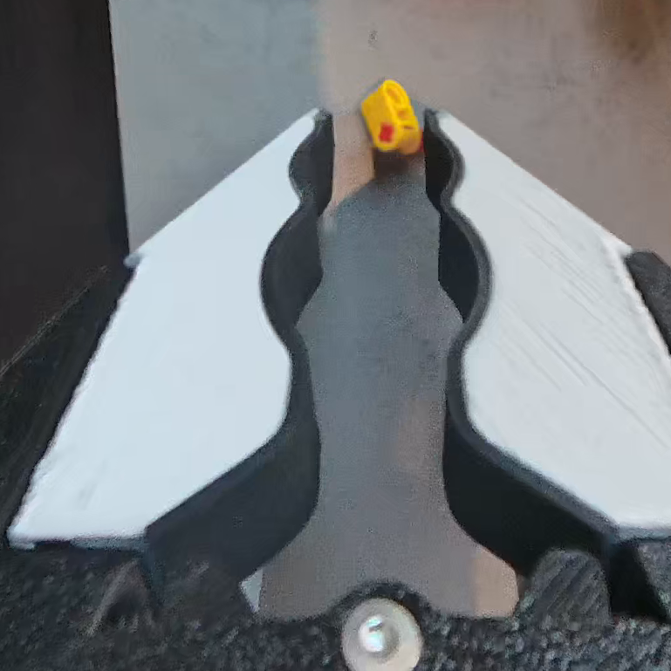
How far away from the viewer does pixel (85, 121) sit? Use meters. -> 0.231 m
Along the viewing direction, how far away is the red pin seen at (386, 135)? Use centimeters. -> 14.8 cm
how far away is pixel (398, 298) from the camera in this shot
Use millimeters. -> 162 mm
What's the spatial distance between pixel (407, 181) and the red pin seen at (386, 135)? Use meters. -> 0.013 m
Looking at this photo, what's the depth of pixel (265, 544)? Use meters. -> 0.079 m
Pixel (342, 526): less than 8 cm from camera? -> nope
